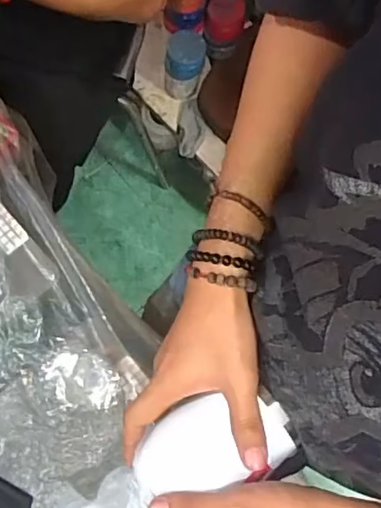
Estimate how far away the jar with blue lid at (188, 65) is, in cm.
130.1
